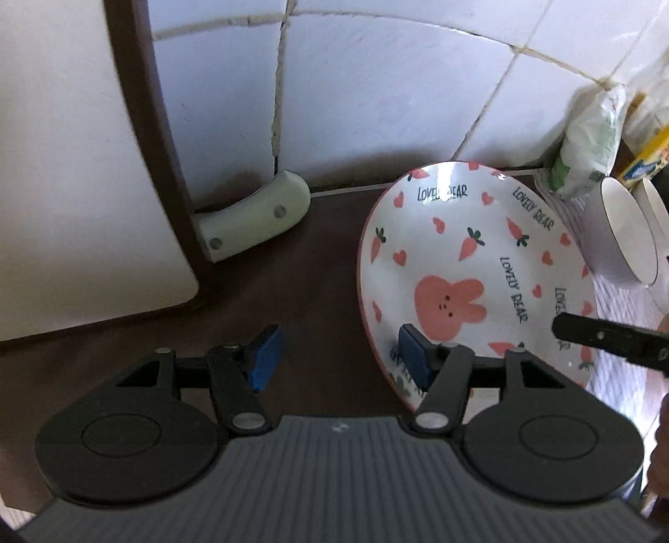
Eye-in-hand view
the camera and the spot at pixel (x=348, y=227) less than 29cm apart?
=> Yes.
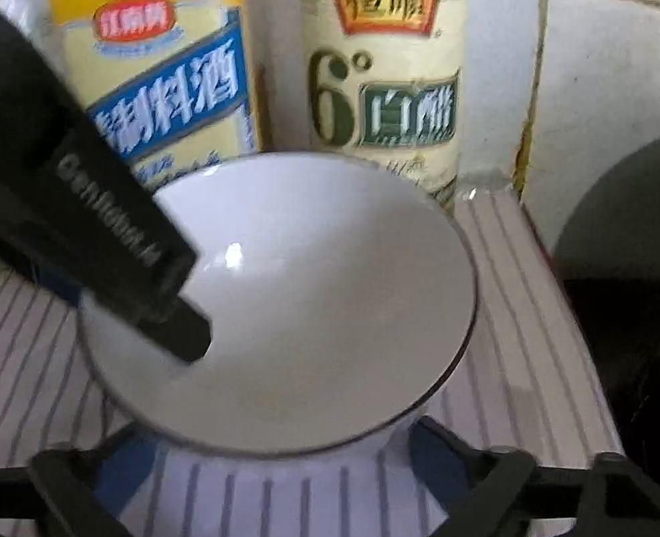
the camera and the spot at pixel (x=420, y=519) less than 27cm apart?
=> Yes.
